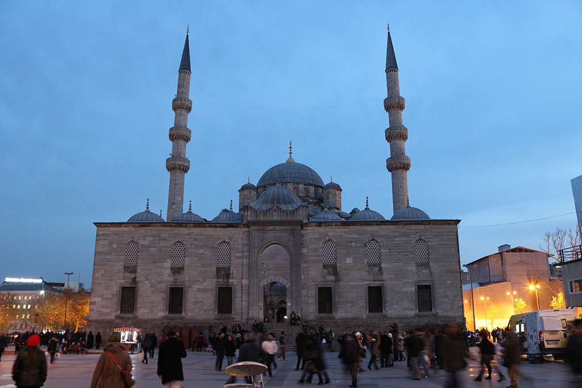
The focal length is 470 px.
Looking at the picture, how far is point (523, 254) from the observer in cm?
4428

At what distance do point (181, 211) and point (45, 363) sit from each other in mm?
29538

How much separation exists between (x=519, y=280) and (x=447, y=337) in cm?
4125

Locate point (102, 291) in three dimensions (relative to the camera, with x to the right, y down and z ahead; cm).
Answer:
(-1127, 585, 2812)

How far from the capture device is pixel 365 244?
28.1 metres

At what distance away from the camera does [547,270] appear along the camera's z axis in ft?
143

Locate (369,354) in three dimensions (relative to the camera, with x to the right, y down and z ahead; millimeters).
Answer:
(3753, 7698, 22578)

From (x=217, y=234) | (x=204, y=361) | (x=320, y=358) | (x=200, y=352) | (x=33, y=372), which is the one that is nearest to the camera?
(x=33, y=372)

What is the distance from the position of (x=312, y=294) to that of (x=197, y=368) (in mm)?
12997

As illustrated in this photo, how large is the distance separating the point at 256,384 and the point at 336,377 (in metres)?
4.57

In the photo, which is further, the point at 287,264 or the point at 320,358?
the point at 287,264

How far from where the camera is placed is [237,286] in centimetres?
2764

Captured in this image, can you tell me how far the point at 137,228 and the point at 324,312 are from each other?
12485 millimetres

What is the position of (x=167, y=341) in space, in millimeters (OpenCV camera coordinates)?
(-1797, 2148, 6832)

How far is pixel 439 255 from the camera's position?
27797 mm

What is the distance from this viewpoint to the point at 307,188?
138 feet

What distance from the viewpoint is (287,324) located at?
86.4 feet

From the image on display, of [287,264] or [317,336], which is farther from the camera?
[287,264]

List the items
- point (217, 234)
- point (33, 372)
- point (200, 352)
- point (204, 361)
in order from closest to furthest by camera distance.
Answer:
1. point (33, 372)
2. point (204, 361)
3. point (200, 352)
4. point (217, 234)

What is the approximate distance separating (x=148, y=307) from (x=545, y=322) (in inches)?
826

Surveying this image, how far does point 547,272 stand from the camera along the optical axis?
43406 mm

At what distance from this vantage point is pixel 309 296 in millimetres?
27375

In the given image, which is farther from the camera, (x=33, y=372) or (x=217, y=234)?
(x=217, y=234)
